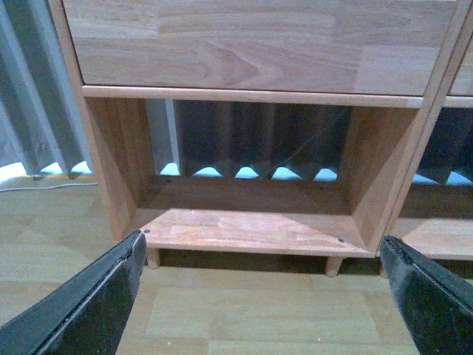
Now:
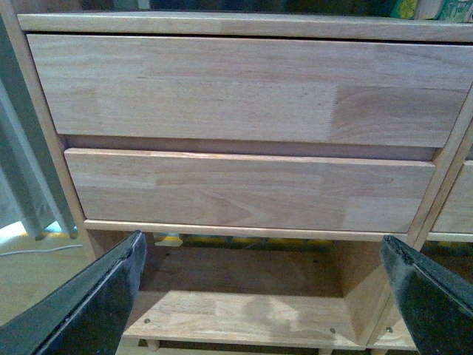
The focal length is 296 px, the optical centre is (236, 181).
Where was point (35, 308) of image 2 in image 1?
on the gripper
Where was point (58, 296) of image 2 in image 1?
on the gripper
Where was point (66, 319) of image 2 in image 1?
on the gripper
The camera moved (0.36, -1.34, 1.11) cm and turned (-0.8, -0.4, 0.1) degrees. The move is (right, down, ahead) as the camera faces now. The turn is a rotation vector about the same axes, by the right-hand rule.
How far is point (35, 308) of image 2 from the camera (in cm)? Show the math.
Same point in image 1: it moves with the camera, so can't triangulate
Depth: about 6.5 cm
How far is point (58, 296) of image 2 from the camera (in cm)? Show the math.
Same point in image 1: it moves with the camera, so can't triangulate
Depth: about 6.9 cm
